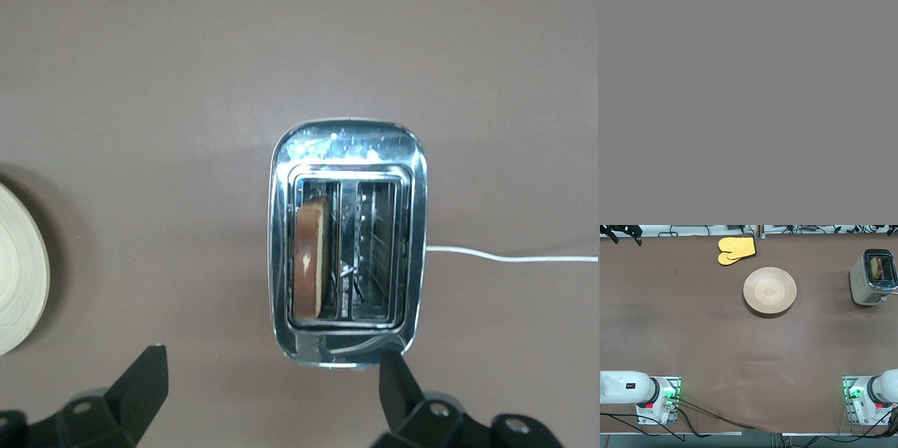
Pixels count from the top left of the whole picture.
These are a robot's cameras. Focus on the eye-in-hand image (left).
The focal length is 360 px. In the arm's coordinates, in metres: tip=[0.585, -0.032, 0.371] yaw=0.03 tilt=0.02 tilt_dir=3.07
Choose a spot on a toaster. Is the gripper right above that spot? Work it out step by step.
Toaster: pixel (349, 187)
Going straight down, the gripper lands at: (291, 276)
Offset right in the image ≈ 0.054 m
Offset up in the image ≈ 0.075 m
Image right, in the arm's axes = (cos(yaw), sin(yaw)) = (cos(0.03), sin(0.03)) = (1.000, 0.030)
Image up, in the arm's axes = (-sin(yaw), cos(yaw)) = (-0.030, 1.000)
Move = offset right × image right + offset up × image up = 0.054 × (1.000, 0.030) + 0.075 × (-0.030, 1.000) = (0.052, 0.077) m
New position = tip + move = (0.585, -0.032) + (0.052, 0.077) = (0.637, 0.045) m
Length of the move = √(0.052² + 0.077²) = 0.093 m
Lined up (within 0.02 m)? 0.093 ≥ 0.02, so no
